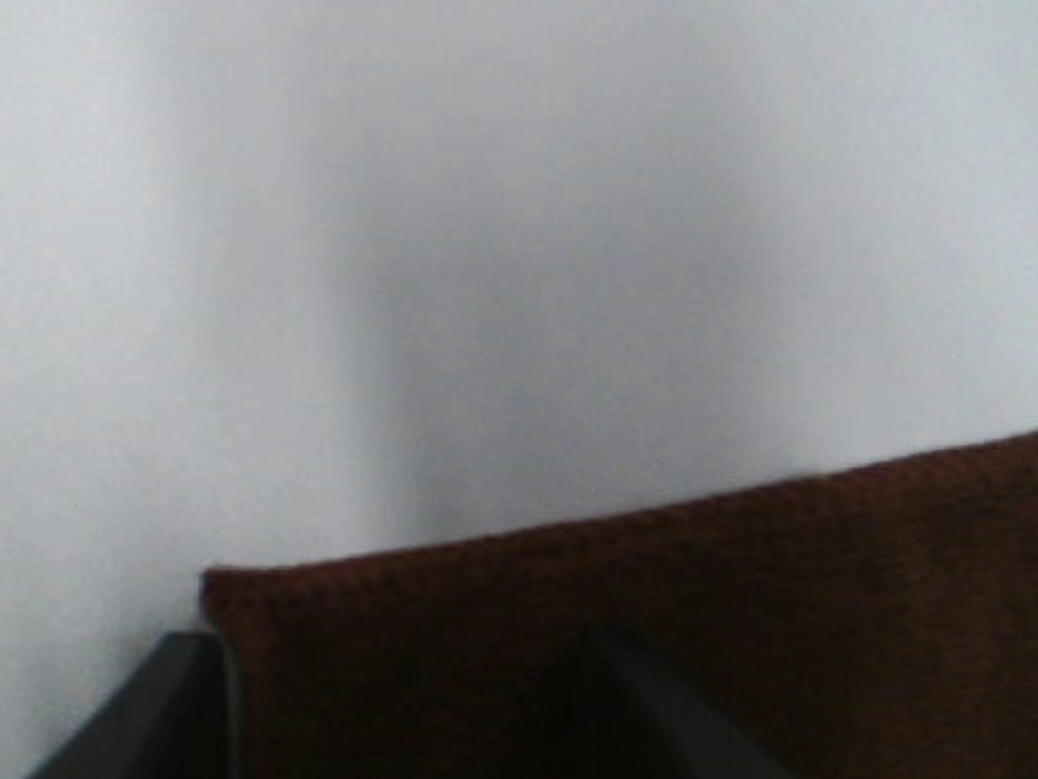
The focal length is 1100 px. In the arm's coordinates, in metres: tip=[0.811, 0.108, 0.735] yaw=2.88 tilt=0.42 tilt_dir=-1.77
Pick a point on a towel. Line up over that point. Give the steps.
Towel: pixel (847, 651)
Spot straight below the gripper: (393, 706)
Error right in the picture ≈ 0.052 m
Error up in the picture ≈ 0.007 m
Picture right, in the arm's axes = (cos(yaw), sin(yaw)) = (cos(2.88), sin(2.88)) = (-0.966, 0.259)
Picture up, in the arm's axes = (-sin(yaw), cos(yaw)) = (-0.259, -0.966)
Move = error right × picture right + error up × picture up = 0.052 × (-0.966, 0.259) + 0.007 × (-0.259, -0.966) = (-0.052, 0.007) m
Target = tip + move = (0.811, 0.108) + (-0.052, 0.007) = (0.759, 0.115) m
Length of the move = √((-0.052)² + 0.007²) = 0.052 m
Lined up to begin with (within 0.02 m)? 0.052 ≥ 0.02, so no
